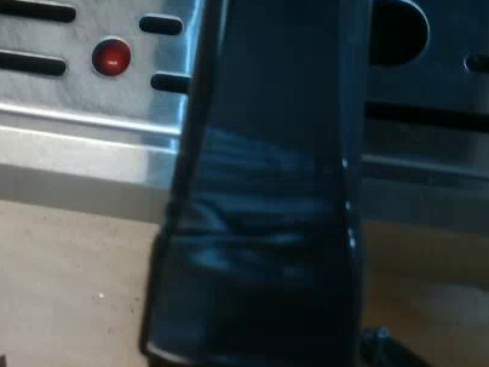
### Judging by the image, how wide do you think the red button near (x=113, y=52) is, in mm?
10 mm

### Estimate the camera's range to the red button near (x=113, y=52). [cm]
20.6 cm

